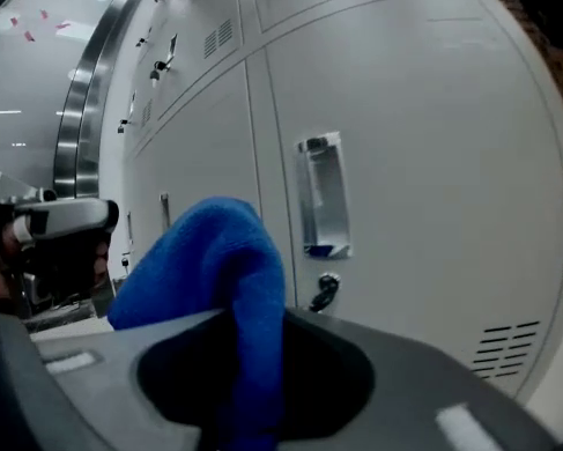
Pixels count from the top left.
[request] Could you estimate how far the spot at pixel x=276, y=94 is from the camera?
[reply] 16 centimeters
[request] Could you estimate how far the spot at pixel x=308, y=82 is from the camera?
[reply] 15 centimeters
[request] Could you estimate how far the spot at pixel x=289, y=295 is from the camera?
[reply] 18 centimeters
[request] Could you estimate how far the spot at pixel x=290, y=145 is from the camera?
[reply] 16 centimeters
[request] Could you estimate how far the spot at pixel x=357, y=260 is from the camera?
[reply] 15 centimeters
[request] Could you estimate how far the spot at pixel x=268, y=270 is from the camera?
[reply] 9 centimeters
